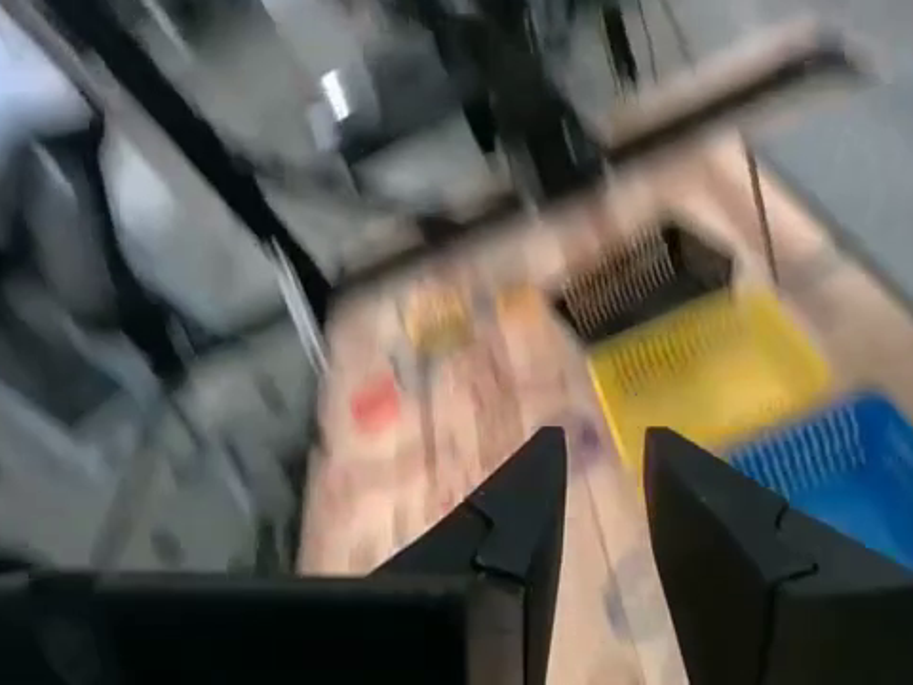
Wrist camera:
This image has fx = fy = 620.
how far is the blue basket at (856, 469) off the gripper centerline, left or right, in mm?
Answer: 199 to the right
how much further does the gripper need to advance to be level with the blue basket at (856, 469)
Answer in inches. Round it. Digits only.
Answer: 10
